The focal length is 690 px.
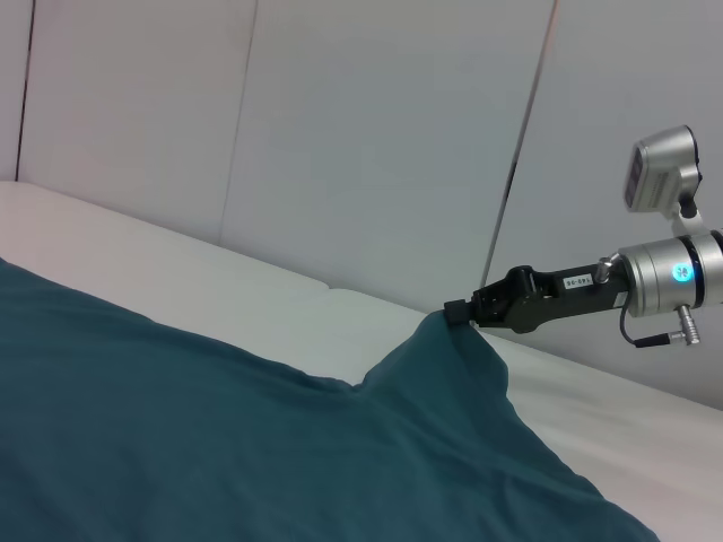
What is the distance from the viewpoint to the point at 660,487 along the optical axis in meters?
0.526

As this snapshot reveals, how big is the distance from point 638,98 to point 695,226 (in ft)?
0.805

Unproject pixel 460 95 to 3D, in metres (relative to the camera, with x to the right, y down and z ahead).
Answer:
(0.128, -0.218, 0.834)

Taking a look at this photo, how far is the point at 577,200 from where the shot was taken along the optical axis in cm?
79.7

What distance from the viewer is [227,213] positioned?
3.264 ft

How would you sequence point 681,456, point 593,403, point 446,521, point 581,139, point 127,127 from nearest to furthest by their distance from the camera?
point 446,521 < point 681,456 < point 593,403 < point 581,139 < point 127,127

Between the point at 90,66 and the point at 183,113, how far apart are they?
0.182m

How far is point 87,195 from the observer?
1.094 metres

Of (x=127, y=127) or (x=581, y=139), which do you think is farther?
(x=127, y=127)

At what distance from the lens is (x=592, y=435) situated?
23.59 inches

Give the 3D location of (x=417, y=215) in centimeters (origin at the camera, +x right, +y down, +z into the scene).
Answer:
(8.1, -7.7, 87.7)

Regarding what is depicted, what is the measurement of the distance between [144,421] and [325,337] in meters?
0.281

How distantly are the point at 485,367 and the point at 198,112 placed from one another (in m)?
0.618

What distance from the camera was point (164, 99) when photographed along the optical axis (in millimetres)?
1012

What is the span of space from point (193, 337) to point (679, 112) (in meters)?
0.557

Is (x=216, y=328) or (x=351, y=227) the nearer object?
(x=216, y=328)

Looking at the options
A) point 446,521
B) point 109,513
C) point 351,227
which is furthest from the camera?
point 351,227

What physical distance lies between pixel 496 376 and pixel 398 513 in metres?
0.204

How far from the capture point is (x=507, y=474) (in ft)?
1.465

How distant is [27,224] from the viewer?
882mm

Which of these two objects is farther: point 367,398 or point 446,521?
point 367,398

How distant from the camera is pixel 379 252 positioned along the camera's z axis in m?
0.905

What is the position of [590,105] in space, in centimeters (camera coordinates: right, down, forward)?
(26.4, -19.1, 77.8)
